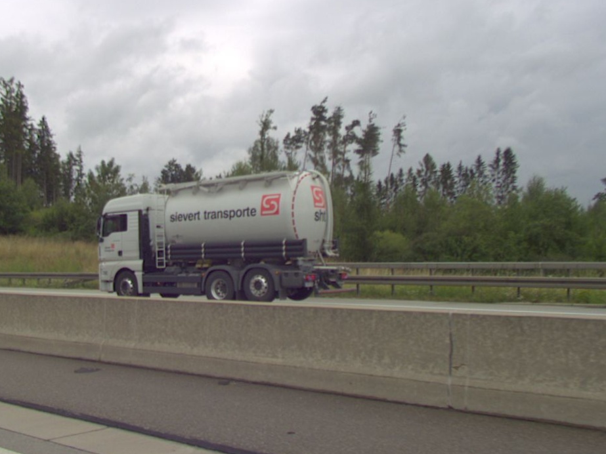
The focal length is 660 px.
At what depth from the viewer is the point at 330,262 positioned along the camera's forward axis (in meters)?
18.3

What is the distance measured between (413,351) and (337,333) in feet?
2.66

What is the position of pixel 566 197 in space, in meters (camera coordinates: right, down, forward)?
(16.32, -1.76, 45.74)

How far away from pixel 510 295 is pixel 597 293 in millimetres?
2336

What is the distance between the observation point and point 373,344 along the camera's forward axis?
6.91 m

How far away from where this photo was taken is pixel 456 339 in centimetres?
654

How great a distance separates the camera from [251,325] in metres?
7.63

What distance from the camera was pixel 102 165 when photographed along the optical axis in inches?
2269

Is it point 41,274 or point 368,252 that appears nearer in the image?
point 368,252

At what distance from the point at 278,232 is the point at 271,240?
0.34m

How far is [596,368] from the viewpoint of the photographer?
595 cm

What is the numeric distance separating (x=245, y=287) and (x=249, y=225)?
1.72m

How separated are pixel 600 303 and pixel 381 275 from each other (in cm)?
681

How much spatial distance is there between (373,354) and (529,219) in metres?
42.0

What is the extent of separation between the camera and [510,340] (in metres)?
6.31

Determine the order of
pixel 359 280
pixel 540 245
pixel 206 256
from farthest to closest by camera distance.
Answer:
pixel 540 245, pixel 206 256, pixel 359 280

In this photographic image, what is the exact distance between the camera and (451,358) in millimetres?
6545

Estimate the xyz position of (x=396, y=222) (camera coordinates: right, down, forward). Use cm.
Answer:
(244, -11, 1846)

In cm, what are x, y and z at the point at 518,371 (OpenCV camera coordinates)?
(186, 125, 622)

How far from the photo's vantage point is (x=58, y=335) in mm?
9347

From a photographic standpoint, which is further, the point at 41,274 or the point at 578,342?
the point at 41,274

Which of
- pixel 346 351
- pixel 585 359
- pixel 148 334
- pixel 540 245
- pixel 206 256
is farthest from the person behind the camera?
pixel 540 245
